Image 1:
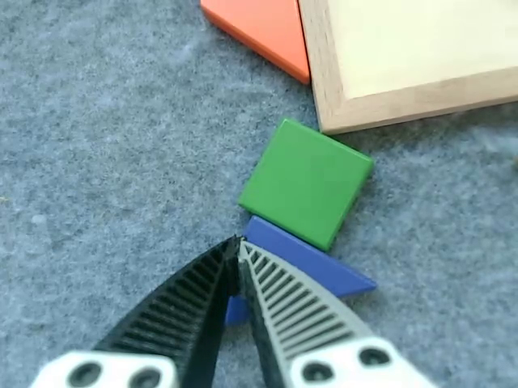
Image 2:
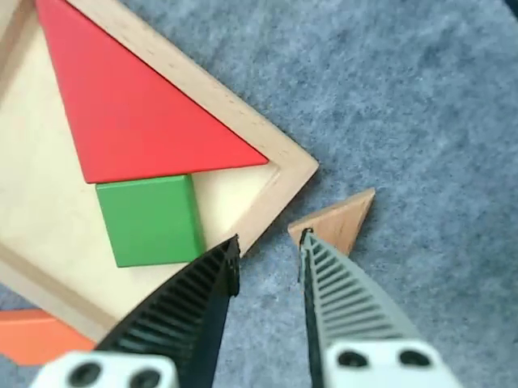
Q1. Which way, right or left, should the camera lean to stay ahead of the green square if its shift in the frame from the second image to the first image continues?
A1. right

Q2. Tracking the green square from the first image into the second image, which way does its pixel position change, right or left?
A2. left

